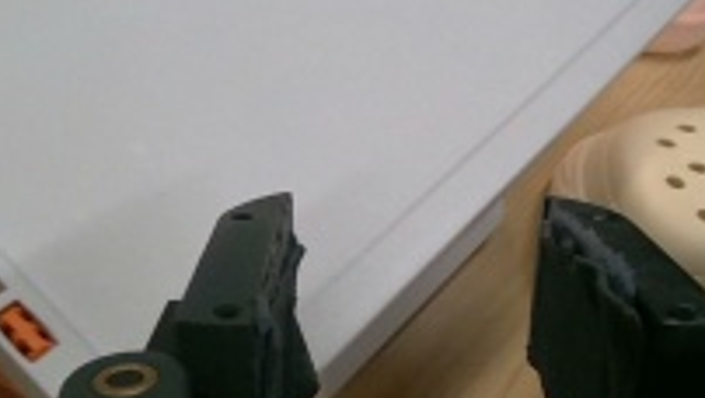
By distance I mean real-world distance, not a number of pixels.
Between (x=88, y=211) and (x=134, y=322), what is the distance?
0.022m

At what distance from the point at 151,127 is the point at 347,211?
0.039 meters

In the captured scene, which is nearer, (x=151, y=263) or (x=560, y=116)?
(x=151, y=263)

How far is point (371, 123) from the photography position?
6.06 inches

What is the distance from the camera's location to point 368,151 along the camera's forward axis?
0.150 m

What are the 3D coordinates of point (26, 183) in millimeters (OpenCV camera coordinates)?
(-54, -2, 125)

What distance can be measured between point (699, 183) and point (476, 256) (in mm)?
102

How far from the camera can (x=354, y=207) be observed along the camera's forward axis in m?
0.142

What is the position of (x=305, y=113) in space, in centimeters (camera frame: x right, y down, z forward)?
(-0.9, -1.7, 15.1)

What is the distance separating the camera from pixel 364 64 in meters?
0.162

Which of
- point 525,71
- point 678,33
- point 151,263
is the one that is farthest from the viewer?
point 678,33

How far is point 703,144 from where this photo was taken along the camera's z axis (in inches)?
13.66

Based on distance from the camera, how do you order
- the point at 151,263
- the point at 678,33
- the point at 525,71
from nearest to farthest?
the point at 151,263 < the point at 525,71 < the point at 678,33

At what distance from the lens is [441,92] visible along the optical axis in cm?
16.4

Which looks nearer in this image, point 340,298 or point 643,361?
point 643,361

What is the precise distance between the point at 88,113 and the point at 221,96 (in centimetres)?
2.5

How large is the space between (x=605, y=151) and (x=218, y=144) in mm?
249

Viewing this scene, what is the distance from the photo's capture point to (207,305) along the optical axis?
0.258 ft

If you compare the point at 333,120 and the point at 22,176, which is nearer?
the point at 22,176

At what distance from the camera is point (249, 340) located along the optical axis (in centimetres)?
7.6

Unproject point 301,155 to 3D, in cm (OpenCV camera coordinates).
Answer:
(-1.0, -0.8, 14.5)

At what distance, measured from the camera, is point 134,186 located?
0.131 meters

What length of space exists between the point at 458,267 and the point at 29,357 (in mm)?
257
